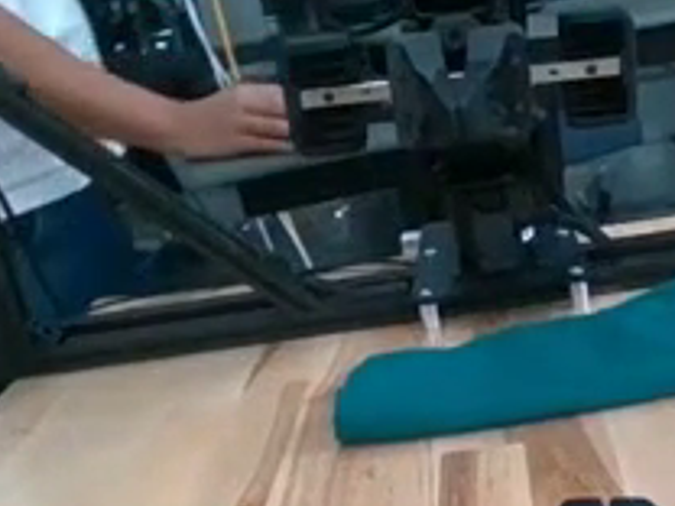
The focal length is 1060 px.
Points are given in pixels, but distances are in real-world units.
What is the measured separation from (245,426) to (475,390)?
0.137 m

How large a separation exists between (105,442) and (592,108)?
345 millimetres

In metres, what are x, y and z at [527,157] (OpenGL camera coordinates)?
(0.135, 0.067, -0.741)

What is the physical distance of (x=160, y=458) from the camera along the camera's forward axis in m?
0.600

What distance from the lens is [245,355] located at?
742 millimetres

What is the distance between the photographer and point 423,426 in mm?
564

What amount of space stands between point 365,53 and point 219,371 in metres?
0.247

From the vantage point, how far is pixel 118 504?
1.825 ft

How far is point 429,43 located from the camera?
573 millimetres

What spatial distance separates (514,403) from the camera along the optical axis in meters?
0.563

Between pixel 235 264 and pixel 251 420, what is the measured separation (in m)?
0.157

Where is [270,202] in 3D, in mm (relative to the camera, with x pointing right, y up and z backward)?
(-66, 51, -1166)

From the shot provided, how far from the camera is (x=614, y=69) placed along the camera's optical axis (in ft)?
1.948

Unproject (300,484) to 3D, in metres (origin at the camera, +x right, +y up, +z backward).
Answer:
(-0.018, -0.118, -0.537)

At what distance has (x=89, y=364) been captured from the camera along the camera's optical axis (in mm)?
788

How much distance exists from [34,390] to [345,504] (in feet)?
1.079

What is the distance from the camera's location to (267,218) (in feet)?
3.872
